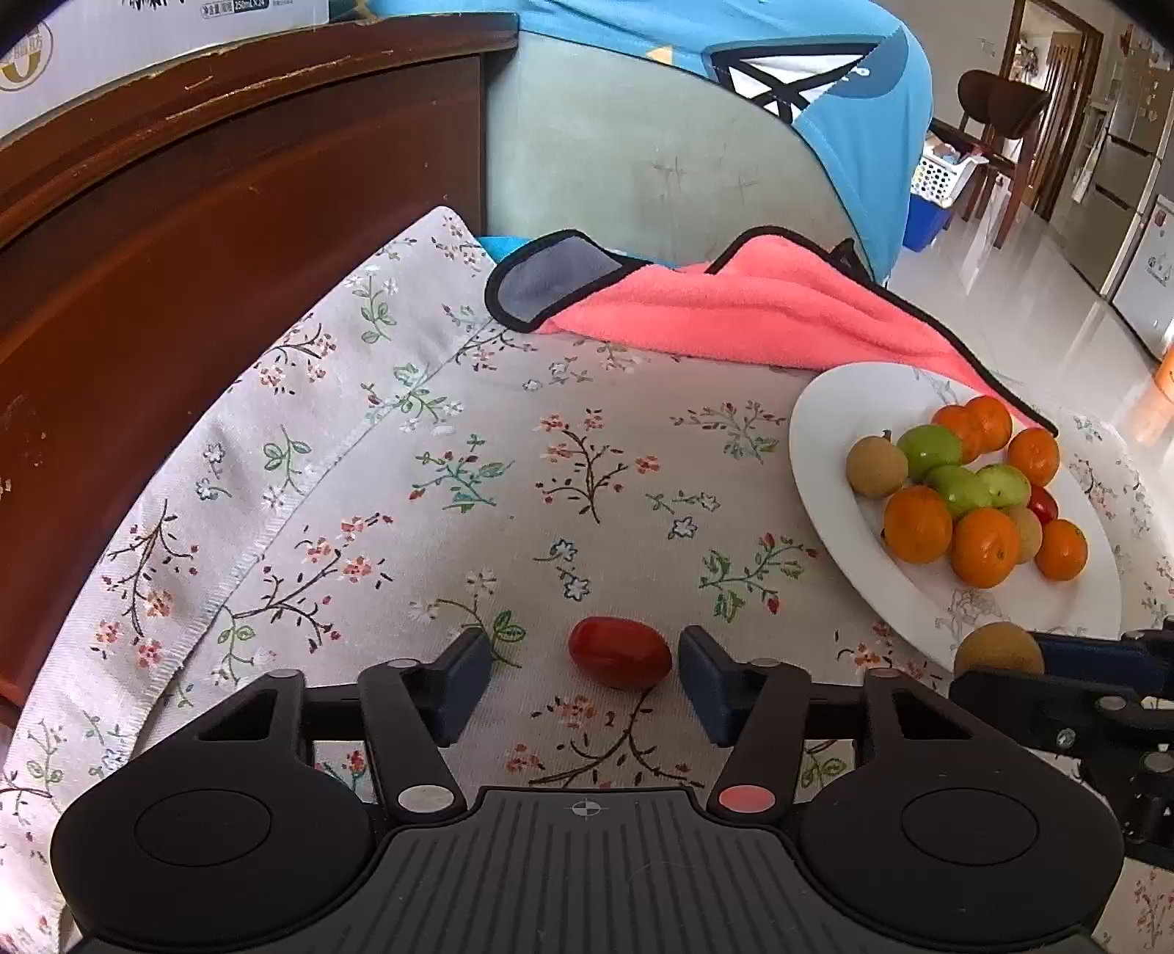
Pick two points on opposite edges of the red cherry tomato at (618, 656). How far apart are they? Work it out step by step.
True span ≈ 2.1 cm
Edge pixels: (611, 687), (628, 619)
Span in the image = √((628 - 611)² + (687 - 619)²) = 70 px
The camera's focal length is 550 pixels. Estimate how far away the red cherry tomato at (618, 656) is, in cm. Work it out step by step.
Depth = focal length · true span / span in the image = 550 · 2.1 / 70 = 16.5 cm
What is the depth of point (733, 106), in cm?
27.9
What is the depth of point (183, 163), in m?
0.13
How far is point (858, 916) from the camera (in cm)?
3.8
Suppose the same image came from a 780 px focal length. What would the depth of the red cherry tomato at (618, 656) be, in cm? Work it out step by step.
Depth = focal length · true span / span in the image = 780 · 2.1 / 70 = 23.4 cm
